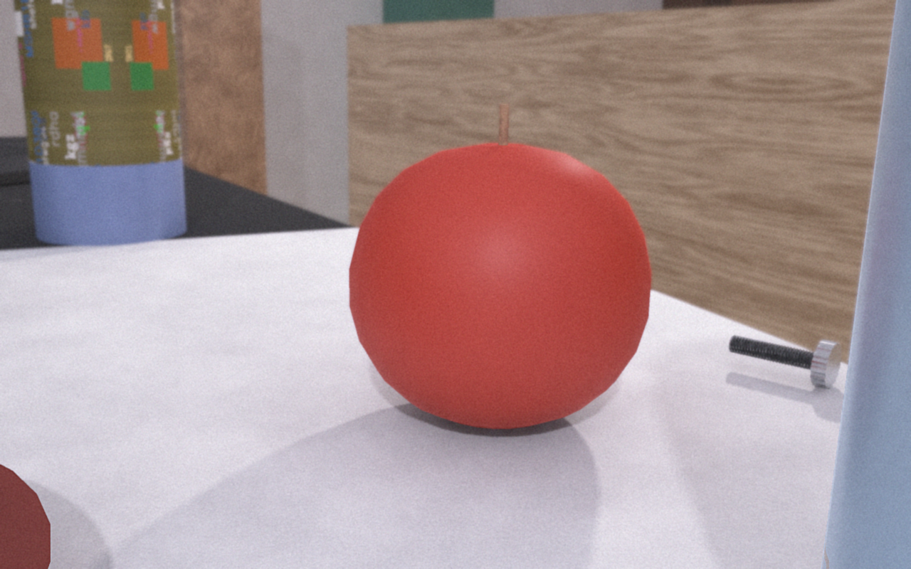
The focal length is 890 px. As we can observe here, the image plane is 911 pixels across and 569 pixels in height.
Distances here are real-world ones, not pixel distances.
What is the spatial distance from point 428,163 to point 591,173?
40 mm

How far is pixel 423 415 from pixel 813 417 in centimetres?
10.7

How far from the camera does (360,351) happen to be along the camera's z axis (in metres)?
0.294

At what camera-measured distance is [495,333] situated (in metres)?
0.198

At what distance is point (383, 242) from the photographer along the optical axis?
8.29 inches

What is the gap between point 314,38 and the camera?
2979 mm

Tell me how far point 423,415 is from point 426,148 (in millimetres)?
878

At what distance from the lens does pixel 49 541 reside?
5.58 inches

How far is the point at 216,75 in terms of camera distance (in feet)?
5.712

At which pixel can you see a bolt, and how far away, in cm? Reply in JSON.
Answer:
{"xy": [815, 361], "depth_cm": 26.3}

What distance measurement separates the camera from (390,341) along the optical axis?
0.211m

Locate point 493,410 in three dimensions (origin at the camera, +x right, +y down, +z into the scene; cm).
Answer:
(0.9, 3.0, 21.0)

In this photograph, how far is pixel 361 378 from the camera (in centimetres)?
27.0

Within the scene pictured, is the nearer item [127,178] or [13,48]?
[127,178]

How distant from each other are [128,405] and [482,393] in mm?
104

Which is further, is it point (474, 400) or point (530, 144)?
point (530, 144)

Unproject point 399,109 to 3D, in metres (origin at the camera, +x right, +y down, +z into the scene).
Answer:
(-0.071, -0.224, 1.141)

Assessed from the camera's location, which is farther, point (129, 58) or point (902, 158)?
point (129, 58)
